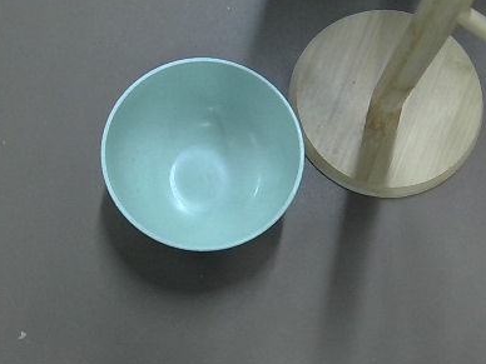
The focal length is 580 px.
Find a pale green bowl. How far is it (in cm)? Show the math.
Location: (203, 151)
Edges: (132, 85), (272, 224)
Size in pixels = √((272 - 132)² + (224 - 85)²) = 197 px
Physical size ≈ 13.4 cm
Distance = focal length · physical size / size in pixels = 580 · 13.4 / 197 = 39.5 cm
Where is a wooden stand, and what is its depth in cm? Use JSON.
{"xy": [387, 99], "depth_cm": 41.8}
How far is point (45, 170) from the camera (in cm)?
43.5
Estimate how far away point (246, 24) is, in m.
0.460
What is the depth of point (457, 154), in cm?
43.7
